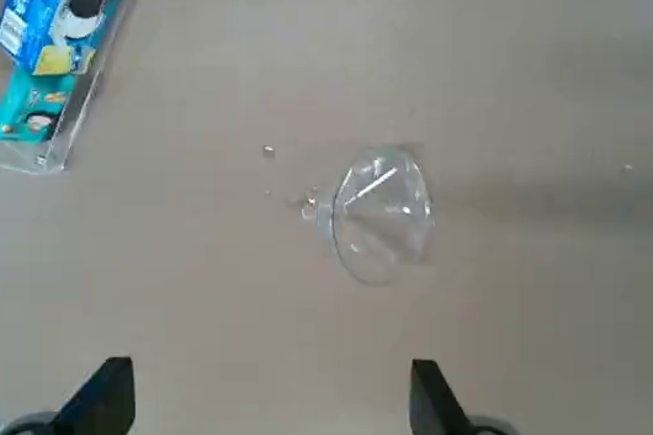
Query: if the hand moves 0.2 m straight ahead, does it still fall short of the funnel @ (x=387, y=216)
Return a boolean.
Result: True
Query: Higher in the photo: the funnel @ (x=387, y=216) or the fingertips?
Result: The funnel @ (x=387, y=216)
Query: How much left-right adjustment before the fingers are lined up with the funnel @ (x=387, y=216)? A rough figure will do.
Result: Right by 8 cm
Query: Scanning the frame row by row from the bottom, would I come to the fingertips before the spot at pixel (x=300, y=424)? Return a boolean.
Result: False
